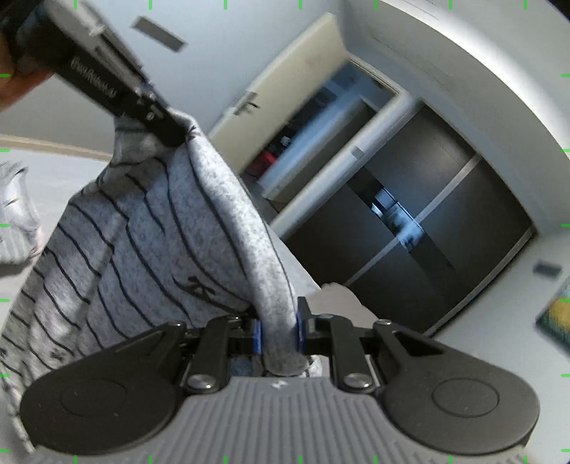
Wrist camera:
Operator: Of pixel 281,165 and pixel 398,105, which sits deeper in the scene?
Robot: Pixel 281,165.
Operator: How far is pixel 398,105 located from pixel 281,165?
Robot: 1.99 metres.
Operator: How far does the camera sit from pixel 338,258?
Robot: 2.49 metres.
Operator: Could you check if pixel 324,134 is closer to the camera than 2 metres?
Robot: No.
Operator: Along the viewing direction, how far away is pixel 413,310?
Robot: 2.21 metres.
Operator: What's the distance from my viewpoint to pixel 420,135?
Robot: 2.17 metres.
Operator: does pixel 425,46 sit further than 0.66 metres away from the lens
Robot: Yes.
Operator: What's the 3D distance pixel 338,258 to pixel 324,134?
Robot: 1.96 metres.
